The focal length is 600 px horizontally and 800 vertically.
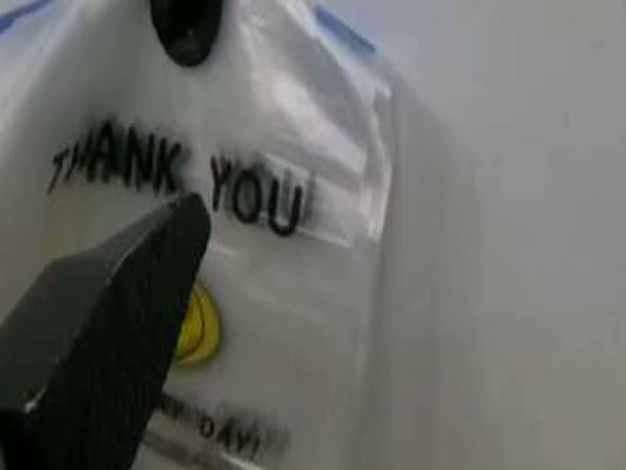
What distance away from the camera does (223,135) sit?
451 mm

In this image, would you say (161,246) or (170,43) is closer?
(161,246)

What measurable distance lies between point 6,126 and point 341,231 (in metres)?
0.23

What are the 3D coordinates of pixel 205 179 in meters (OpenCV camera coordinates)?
(-0.078, -0.031, 0.460)

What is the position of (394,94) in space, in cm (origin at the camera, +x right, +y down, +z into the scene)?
(6.3, -8.0, 45.1)

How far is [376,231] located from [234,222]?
0.11 meters

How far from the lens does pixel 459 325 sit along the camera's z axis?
0.47 meters

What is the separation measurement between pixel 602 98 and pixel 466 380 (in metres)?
0.20

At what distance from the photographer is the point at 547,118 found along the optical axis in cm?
43.0

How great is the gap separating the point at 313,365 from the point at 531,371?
17.3 cm

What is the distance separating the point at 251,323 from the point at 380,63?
6.69 inches

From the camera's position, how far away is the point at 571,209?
43.6 cm

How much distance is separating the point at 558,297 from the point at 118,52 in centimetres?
36.4

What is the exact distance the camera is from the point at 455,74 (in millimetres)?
440

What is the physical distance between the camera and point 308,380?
0.44 m

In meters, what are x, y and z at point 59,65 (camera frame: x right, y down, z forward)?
(-0.175, -0.089, 0.440)

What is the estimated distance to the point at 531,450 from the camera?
0.47 meters

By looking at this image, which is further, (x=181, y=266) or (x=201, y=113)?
(x=201, y=113)

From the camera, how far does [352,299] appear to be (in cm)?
42.1

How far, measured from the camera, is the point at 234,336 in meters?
0.46

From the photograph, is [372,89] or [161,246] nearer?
[161,246]
